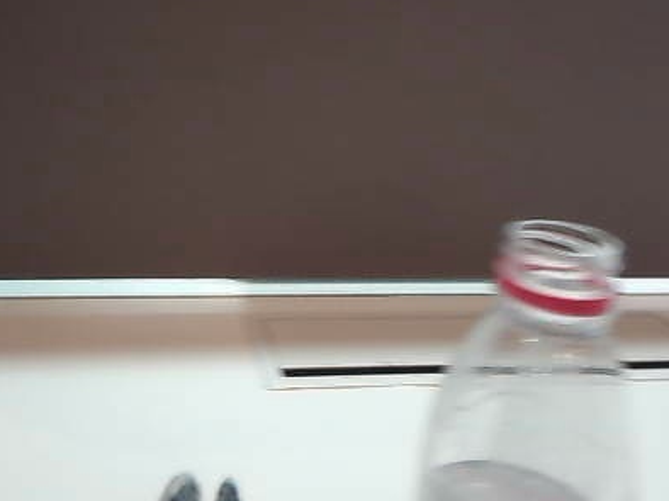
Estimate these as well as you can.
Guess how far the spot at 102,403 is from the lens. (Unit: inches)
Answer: 20 in
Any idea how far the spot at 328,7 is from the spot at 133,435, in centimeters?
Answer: 34 cm
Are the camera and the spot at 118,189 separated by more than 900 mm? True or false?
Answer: False
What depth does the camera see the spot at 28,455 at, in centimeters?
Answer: 46 cm
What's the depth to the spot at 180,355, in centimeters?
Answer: 59 cm
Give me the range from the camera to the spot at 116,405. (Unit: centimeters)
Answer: 52 cm
